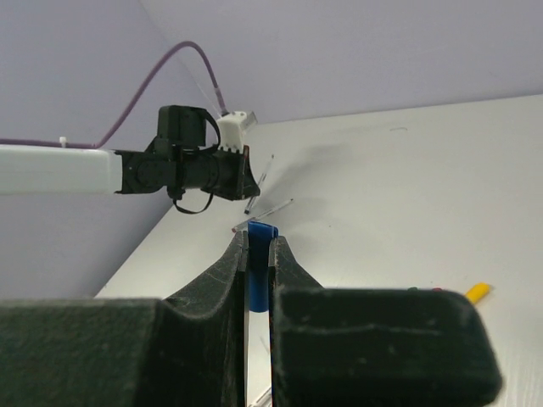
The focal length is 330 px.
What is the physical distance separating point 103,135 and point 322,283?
60.2 cm

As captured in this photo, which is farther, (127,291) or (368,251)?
(127,291)

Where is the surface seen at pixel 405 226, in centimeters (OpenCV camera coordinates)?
(18.3, 3.7, 48.0)

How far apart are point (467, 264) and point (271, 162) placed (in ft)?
1.56

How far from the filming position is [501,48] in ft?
1.72

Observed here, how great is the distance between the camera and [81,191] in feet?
1.34

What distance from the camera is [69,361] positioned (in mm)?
32

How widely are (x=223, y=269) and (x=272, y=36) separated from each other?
0.71 meters

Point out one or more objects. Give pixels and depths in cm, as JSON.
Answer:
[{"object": "yellow cap", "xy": [478, 292], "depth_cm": 36.5}, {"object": "blue cap", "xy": [261, 232], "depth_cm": 14.2}]

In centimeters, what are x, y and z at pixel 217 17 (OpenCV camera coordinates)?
(-13.5, -41.1, 74.0)

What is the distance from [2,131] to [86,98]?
17.2cm

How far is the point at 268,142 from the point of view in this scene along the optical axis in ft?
2.79

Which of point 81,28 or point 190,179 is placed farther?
point 81,28

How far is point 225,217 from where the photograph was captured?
700 millimetres

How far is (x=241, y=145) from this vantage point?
1.868 feet

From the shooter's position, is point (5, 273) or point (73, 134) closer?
point (5, 273)

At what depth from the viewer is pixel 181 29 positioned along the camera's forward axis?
818 millimetres

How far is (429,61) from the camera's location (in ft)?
1.95
